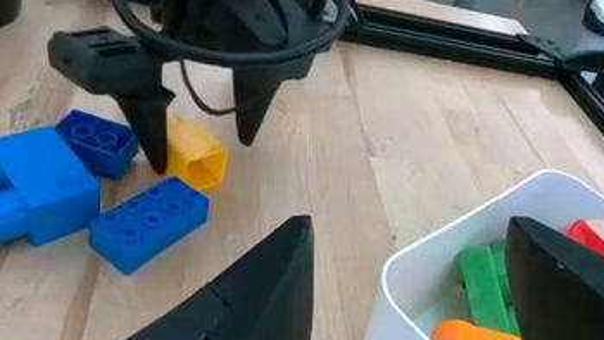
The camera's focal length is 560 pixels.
- depth of the spot at pixel (56, 78) relative to the spot at pixel (404, 301), how much more
a. 8 inches
b. 6 inches
- b
- Given 20 inches, is the spot at pixel (149, 314) nearer the camera than that?
a. No
b. Yes
- b
- which is deeper the spot at pixel (2, 171) or the spot at pixel (183, 45)
a. the spot at pixel (2, 171)
b. the spot at pixel (183, 45)
- a
- Who is nearer to the camera, the spot at pixel (408, 221) or the spot at pixel (149, 225)?
a. the spot at pixel (408, 221)
b. the spot at pixel (149, 225)
- b
